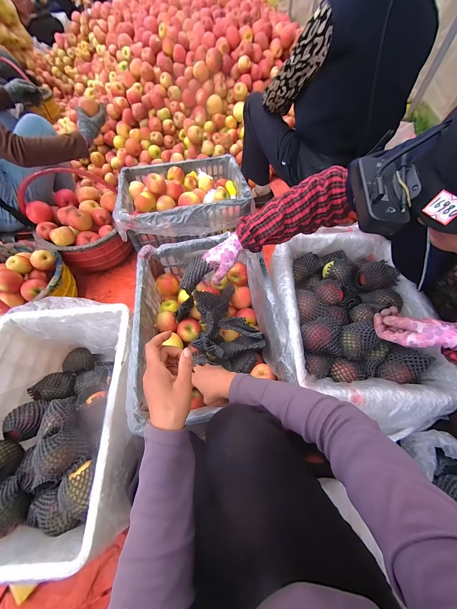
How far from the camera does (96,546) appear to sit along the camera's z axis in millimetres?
371

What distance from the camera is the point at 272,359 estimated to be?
565 mm

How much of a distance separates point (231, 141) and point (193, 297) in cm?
113.4

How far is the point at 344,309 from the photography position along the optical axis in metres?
0.614

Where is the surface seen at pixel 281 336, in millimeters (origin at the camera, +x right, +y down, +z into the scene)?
(124, 75, 515)

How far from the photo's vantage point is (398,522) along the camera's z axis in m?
0.200

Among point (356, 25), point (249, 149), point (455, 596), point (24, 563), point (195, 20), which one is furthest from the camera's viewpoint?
point (195, 20)

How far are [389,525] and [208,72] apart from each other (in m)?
1.879

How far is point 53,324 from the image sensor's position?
0.618m

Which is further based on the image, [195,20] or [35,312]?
[195,20]

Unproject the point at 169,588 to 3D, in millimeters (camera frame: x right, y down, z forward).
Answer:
(-62, 295, 230)

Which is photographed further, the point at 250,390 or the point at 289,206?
the point at 289,206

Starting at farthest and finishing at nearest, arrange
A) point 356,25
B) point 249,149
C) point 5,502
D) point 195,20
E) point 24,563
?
point 195,20, point 249,149, point 356,25, point 5,502, point 24,563

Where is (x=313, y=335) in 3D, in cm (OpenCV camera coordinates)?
(19.9, 7.3, 51.8)

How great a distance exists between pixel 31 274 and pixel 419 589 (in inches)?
43.32

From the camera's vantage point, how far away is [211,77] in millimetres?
1275

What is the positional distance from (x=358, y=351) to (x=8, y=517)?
836 mm

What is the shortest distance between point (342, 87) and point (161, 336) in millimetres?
868

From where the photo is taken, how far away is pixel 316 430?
1.077 ft

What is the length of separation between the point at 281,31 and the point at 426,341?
1897mm

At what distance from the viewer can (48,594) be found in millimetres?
519

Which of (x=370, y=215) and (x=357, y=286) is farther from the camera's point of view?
(x=357, y=286)

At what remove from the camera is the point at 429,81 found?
1441 millimetres
